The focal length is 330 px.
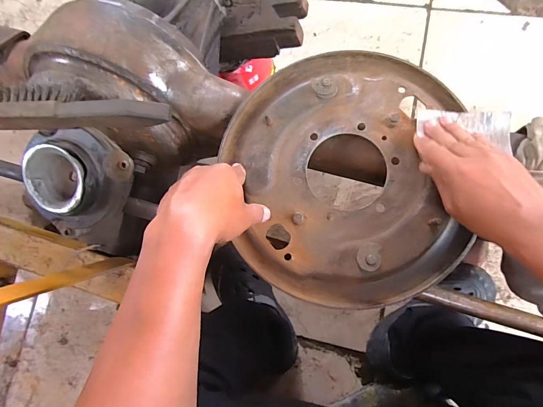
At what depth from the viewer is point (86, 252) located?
2.045 feet

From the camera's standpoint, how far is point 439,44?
732 mm

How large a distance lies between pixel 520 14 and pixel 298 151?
0.708m

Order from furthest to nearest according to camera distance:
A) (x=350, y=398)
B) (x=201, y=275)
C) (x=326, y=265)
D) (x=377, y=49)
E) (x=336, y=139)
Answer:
1. (x=377, y=49)
2. (x=350, y=398)
3. (x=336, y=139)
4. (x=326, y=265)
5. (x=201, y=275)

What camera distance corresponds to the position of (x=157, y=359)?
226 millimetres

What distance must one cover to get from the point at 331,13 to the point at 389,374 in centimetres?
80.1

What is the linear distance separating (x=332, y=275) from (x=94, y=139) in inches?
12.18

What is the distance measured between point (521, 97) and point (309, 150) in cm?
60.1

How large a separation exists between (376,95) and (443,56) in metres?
0.482

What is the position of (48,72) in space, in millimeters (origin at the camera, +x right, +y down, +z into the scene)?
(-255, -150, 385)

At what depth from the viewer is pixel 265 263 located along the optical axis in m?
0.380

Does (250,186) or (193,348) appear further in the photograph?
(250,186)

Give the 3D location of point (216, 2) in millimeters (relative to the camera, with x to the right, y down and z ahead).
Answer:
(-90, -331, 541)

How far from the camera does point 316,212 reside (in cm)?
36.9

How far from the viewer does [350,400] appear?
62.4 centimetres

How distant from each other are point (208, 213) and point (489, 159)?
255 mm

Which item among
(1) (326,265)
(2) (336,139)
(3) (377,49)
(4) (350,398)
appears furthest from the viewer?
(3) (377,49)

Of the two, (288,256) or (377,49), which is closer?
(288,256)

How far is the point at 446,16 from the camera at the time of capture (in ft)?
2.404

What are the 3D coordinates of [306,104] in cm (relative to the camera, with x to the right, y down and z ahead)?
(4.3, -11.9, 39.0)

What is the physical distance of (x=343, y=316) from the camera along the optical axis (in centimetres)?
68.9

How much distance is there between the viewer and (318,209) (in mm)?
369

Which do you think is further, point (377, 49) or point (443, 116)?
point (377, 49)
